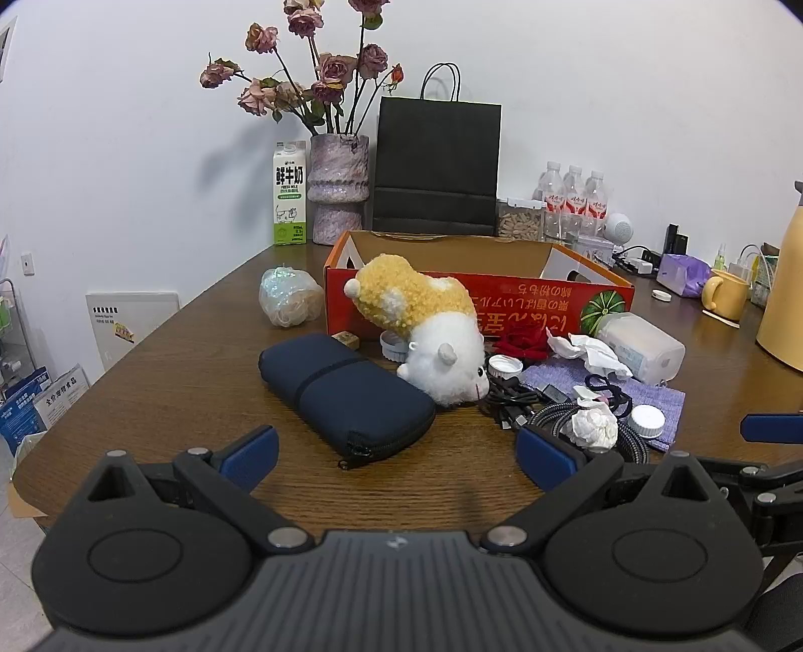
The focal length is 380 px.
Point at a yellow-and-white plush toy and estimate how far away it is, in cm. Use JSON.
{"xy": [427, 311], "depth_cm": 28.5}
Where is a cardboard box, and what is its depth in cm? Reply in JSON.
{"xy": [545, 284], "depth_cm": 34.6}
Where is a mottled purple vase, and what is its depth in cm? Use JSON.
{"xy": [339, 186], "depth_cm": 72.4}
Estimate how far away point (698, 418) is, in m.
0.253
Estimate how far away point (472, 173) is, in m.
0.715
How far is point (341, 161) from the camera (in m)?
0.701
